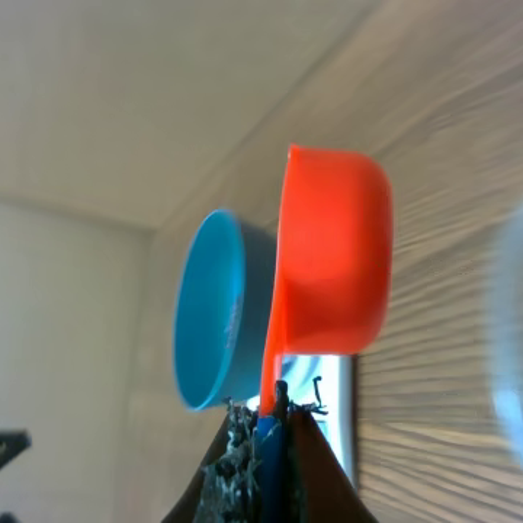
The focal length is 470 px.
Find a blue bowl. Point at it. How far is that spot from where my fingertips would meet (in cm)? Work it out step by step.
Where the fingertips would meet: at (283, 432), depth ≈ 9.5 cm
Blue bowl: at (227, 278), depth ≈ 47.1 cm
Ahead = object depth - fingertip depth = 47.1 - 9.5 = 37.6 cm
Right of the fingertips ≈ -5.6 cm
Down from the fingertips ≈ -1.6 cm
Distance = sqrt(ahead^2 + right^2 + down^2) = sqrt(37.6^2 + (-5.6)^2 + (-1.6)^2) = 38.0 cm
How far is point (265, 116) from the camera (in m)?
0.633
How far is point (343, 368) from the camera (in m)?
0.355
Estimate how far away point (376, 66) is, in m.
0.416
